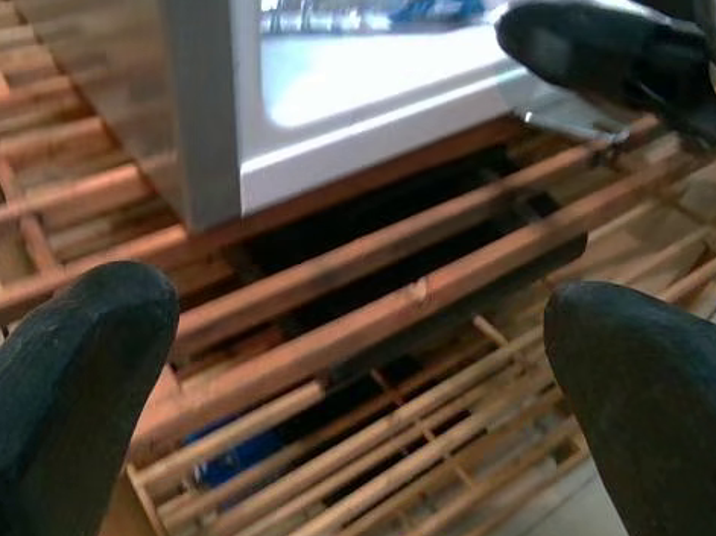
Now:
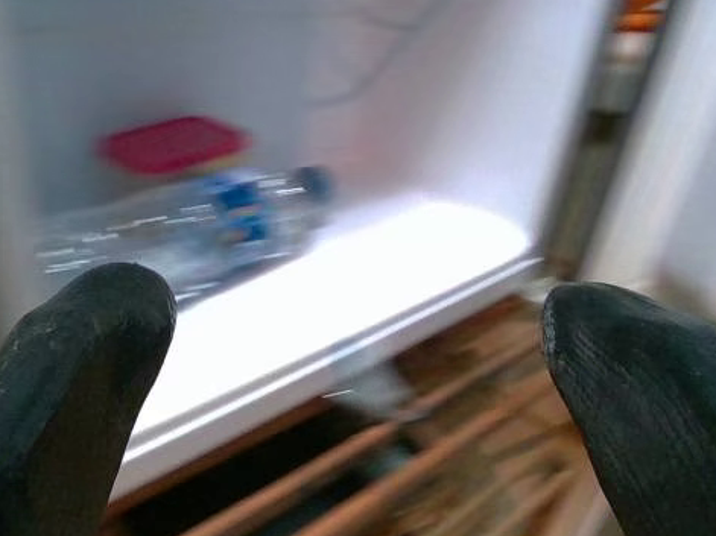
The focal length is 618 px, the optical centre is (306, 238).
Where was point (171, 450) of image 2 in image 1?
[359, 142]
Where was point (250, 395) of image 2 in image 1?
[441, 92]
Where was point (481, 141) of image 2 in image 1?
out of view
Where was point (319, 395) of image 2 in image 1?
[506, 111]
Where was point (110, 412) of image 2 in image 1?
on the gripper
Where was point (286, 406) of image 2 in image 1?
[475, 115]
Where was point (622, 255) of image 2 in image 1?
out of view
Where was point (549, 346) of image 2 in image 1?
on the gripper
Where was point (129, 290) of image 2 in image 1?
on the gripper
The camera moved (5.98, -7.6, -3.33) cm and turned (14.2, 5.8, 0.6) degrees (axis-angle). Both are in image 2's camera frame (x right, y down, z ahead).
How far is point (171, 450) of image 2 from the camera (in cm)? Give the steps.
In image 1: (359, 142)
Lens distortion: small
Without the rotation = (359, 142) rotated by (-14.2, -5.8, -0.6) degrees = (296, 296)
Disparity in y = 296 - 450 = -154 px
Pixels from centre = 296 - 238 = 58 px
Depth = (focal length · move down - pixels from centre · move ahead) / disparity = (618 · (-7.6) - 58 · (-3.33)) / (-154) = (-4696.8 - (-193.14)) / (-154) = -4503.66 / (-154) = 29.2 cm
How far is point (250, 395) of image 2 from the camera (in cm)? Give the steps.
In image 1: (441, 92)
Lens distortion: small
Without the rotation = (441, 92) rotated by (-14.2, -5.8, -0.6) degrees = (373, 248)
Disparity in y = 248 - 395 = -147 px
Pixels from centre = 248 - 238 = 10 px
Depth = (focal length · move down - pixels from centre · move ahead) / disparity = (618 · (-7.6) - 10 · (-3.33)) / (-147) = (-4696.8 - (-33.3)) / (-147) = -4663.5 / (-147) = 31.7 cm
